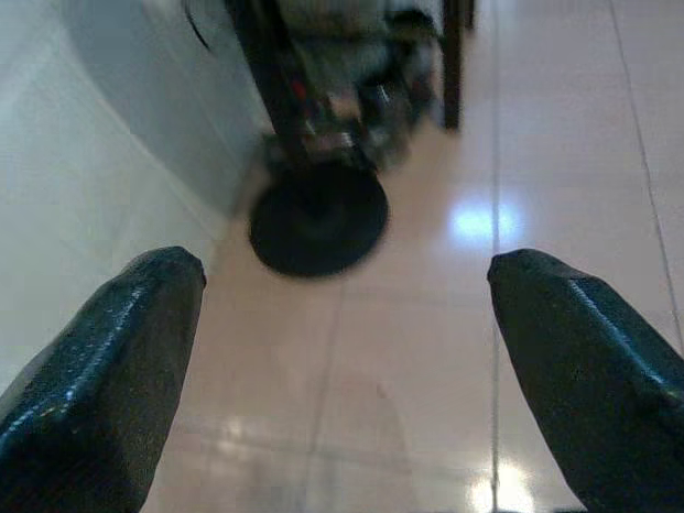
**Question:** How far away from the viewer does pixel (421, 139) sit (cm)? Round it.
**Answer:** Roughly 93 cm from the viewpoint.

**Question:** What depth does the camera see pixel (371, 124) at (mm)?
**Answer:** Approximately 829 mm.

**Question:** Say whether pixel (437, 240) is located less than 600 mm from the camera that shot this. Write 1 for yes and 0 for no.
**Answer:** 0

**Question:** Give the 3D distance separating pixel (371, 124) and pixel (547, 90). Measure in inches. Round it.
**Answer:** About 16 in apart.

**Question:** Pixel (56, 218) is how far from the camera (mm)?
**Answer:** That's 542 mm.

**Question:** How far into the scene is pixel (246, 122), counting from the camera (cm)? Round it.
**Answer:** The camera is 96 cm from pixel (246, 122).

